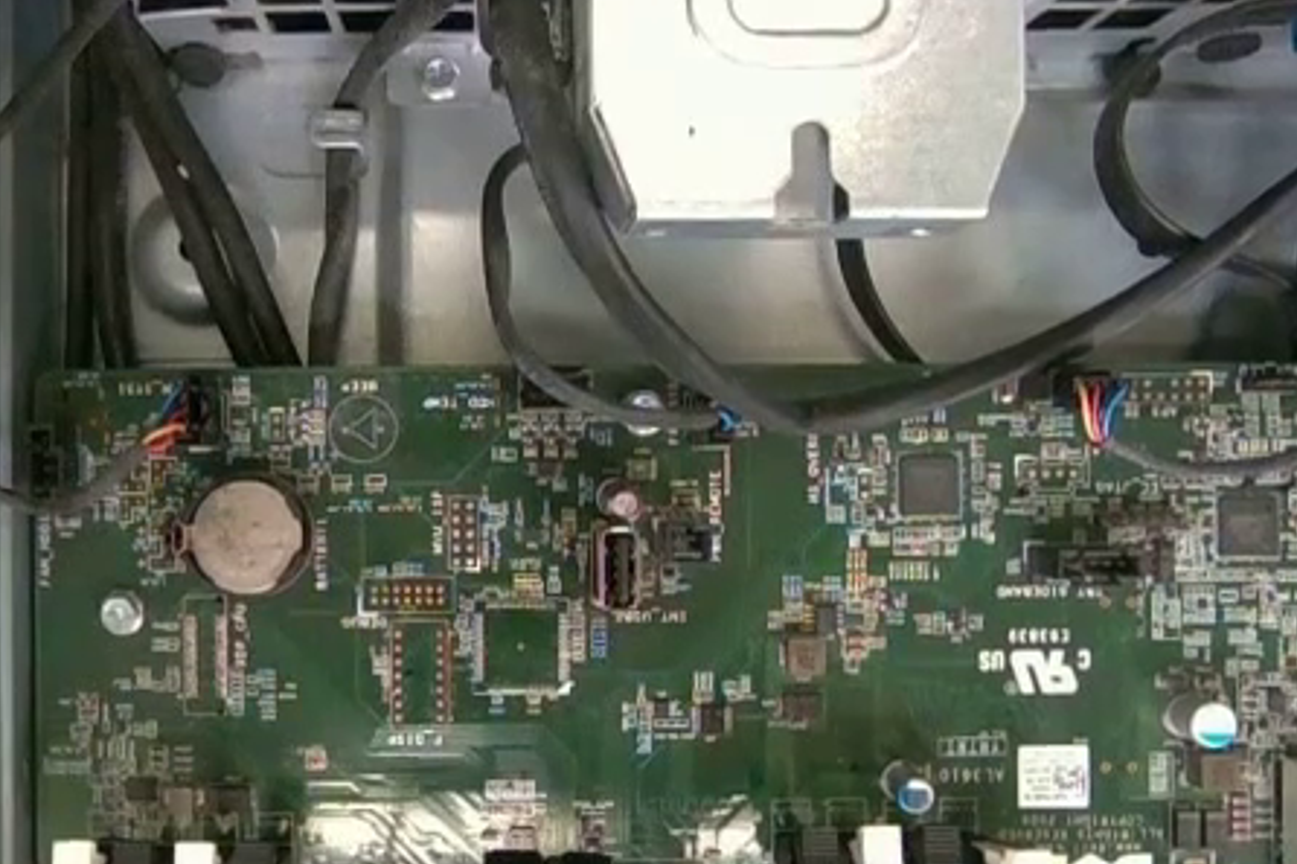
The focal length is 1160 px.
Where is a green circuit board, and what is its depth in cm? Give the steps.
Location: (556, 629)
Edge pixels: (35, 590), (1275, 776)
Size in pixels = sqrt((1275 - 35)**2 + (776 - 590)**2) = 1254 px
Actual size ~ 22.7 cm
Distance from the camera = focal length * actual size / size in pixels = 1160 * 22.7 / 1254 = 21.0 cm
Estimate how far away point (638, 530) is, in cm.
19.8
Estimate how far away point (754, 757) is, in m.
0.208
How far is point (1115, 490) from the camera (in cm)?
20.8
